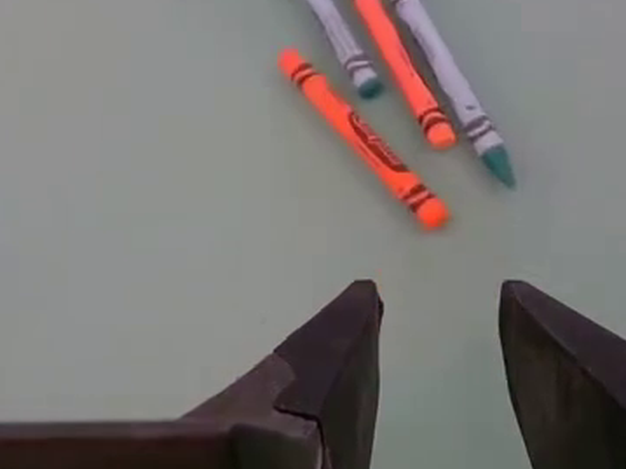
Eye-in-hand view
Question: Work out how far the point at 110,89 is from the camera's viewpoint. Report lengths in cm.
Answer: 21.6 cm or so.

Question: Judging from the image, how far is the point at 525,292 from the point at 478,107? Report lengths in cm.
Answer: Straight line: 10.3 cm.

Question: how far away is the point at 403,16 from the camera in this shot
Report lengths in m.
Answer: Roughly 0.197 m.

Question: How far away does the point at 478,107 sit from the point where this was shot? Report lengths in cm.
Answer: The point at 478,107 sits about 18.2 cm away.

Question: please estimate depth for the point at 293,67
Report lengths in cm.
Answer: Looks like 20.0 cm.

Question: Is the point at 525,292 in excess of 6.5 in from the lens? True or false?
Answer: False.

